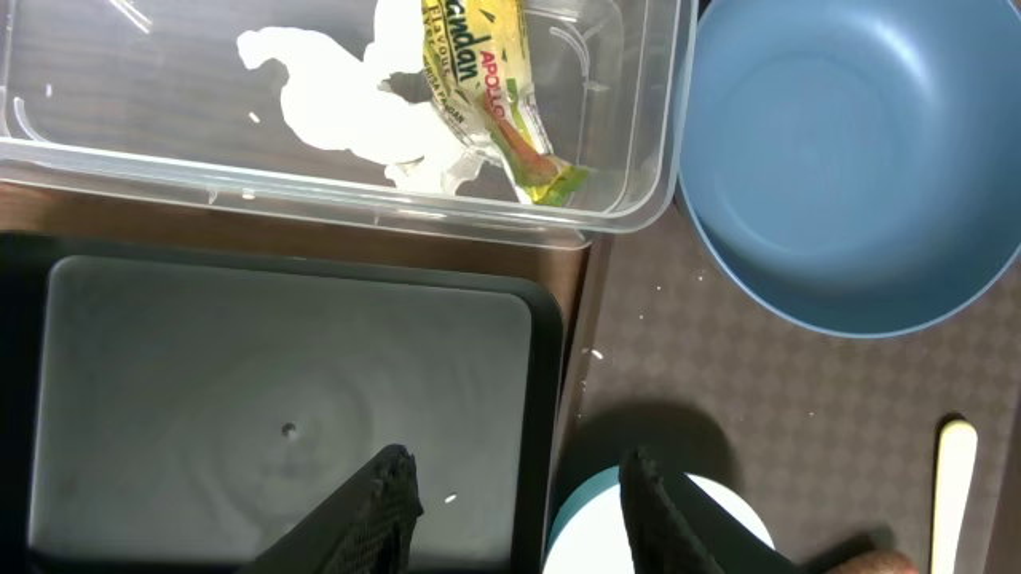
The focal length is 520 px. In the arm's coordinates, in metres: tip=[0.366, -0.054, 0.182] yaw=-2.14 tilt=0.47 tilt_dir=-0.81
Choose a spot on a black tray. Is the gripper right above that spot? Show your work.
Black tray: at (29, 252)
Spot straight below the gripper: (470, 349)
Gap right in the picture ~ -0.208 m
Gap up in the picture ~ 0.047 m
Picture right, in the arm's axes = (cos(yaw), sin(yaw)) = (cos(-2.14), sin(-2.14)) = (-0.539, -0.842)
Picture up, in the arm's axes = (-sin(yaw), cos(yaw)) = (0.842, -0.539)
Move = gap right * picture right + gap up * picture up = -0.208 * (-0.539, -0.842) + 0.047 * (0.842, -0.539) = (0.152, 0.150) m
Target = tip + move = (0.366, -0.054) + (0.152, 0.150) = (0.518, 0.096) m
Distance to move = sqrt(0.152**2 + 0.150**2) = 0.214 m
Lined up (within 0.02 m)? 0.214 >= 0.02, so no
